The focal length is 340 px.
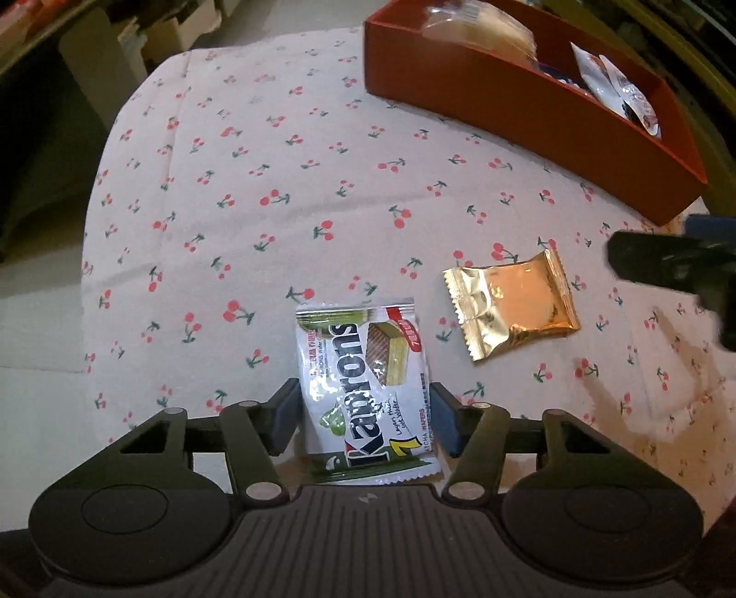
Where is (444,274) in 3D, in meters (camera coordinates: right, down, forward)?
(0.043, -0.021, 0.190)

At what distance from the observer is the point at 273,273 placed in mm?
187

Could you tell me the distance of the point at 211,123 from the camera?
0.229 metres

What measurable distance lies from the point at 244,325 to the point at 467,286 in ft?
0.401

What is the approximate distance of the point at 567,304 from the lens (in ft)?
0.595

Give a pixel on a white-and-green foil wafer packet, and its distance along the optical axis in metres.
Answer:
[368,386], 0.145 metres

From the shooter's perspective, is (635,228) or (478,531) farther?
(635,228)

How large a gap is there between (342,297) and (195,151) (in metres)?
0.169

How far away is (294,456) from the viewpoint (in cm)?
14.6

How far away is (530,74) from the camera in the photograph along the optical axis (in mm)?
167

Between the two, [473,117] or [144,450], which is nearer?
[144,450]

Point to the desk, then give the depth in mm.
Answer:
(230, 193), 204 mm

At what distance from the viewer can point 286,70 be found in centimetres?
25.4

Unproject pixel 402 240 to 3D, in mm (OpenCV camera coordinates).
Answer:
(20, -41, 196)

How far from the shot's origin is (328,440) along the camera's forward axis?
0.448 feet

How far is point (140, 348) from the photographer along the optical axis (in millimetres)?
170

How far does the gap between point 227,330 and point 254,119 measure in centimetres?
17.0

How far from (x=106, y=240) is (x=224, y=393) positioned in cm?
15.2

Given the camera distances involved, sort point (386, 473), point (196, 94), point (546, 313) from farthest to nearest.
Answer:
point (196, 94) > point (546, 313) > point (386, 473)
